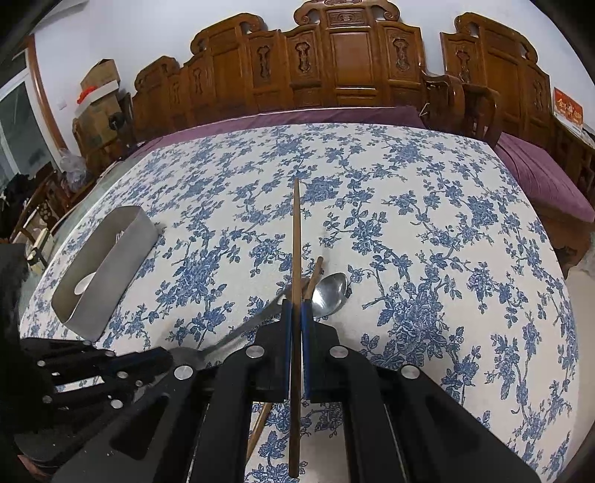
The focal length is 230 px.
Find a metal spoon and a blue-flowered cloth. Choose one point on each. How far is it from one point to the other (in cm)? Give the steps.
Metal spoon: at (329, 297), depth: about 18.7 cm
Blue-flowered cloth: at (443, 250), depth: about 20.5 cm
Offset across the image: about 13.2 cm
Depth offset = 20.5 - 18.7 = 1.8 cm
Straight-line distance = sqrt(offset across the image^2 + depth offset^2) = sqrt(13.2^2 + 1.8^2) = 13.3 cm
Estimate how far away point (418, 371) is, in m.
0.06
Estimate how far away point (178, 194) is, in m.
0.38
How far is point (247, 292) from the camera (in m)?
0.22
